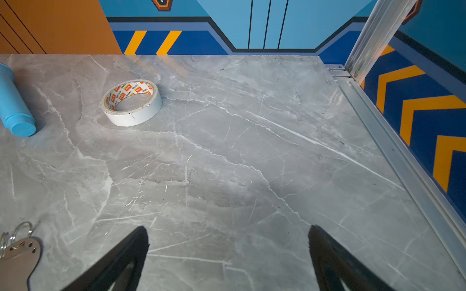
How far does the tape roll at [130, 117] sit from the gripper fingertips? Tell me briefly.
24.4 cm, roughly.
